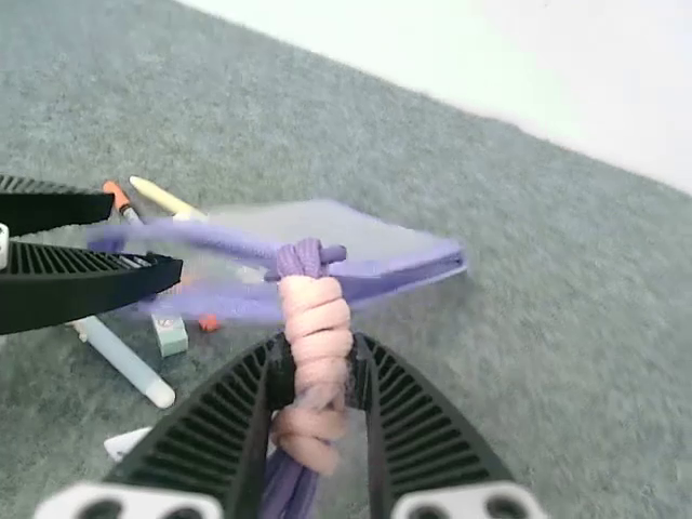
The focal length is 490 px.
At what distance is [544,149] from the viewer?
0.527m

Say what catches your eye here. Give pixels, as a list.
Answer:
- pink cord (314, 323)

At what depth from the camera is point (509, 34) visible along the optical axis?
18.70 inches

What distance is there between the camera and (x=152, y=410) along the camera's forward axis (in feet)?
0.901

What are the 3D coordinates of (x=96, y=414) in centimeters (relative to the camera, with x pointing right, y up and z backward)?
(-14.1, -8.4, -26.7)

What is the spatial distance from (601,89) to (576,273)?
0.203 meters

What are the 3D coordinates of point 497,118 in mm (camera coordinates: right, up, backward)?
(156, 156, -539)

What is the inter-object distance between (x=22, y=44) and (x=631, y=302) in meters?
0.583

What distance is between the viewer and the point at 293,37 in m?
0.532

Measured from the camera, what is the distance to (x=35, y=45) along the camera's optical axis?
1.440ft

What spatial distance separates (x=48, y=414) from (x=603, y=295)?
1.336ft

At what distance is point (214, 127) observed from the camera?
42.8cm

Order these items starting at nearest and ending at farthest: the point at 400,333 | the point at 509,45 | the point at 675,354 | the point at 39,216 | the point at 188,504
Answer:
the point at 188,504
the point at 39,216
the point at 400,333
the point at 675,354
the point at 509,45

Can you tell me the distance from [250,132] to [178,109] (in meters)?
0.065

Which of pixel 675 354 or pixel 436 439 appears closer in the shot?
pixel 436 439

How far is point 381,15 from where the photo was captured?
1.618ft

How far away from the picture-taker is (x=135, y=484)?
75 millimetres

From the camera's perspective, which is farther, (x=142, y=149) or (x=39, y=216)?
(x=142, y=149)
